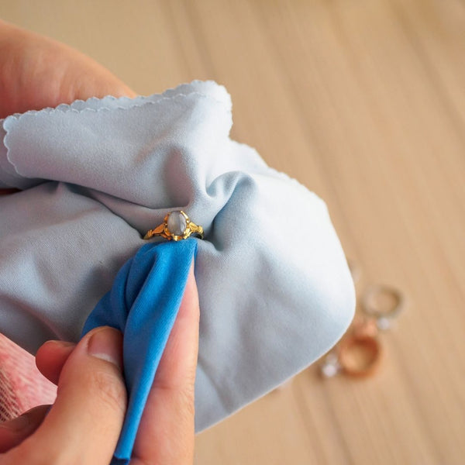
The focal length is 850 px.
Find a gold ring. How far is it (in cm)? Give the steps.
Pixel: (175, 227)
Opposite edges: (147, 231), (201, 226)
Size in the image = √((201 - 147)² + (231 - 226)²) = 54 px
True size ≈ 1.9 cm
Distance from the camera = focal length · true size / size in the image = 850 · 1.9 / 54 = 29.9 cm
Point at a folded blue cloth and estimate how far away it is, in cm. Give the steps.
Pixel: (144, 321)
Opposite edges: (115, 463), (160, 243)
Size in the image = √((160 - 115)² + (463 - 243)²) = 225 px
True size ≈ 7.6 cm
Distance from the camera = focal length · true size / size in the image = 850 · 7.6 / 225 = 28.7 cm
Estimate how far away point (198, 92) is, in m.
0.326
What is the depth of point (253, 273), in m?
0.309
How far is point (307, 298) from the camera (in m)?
0.313
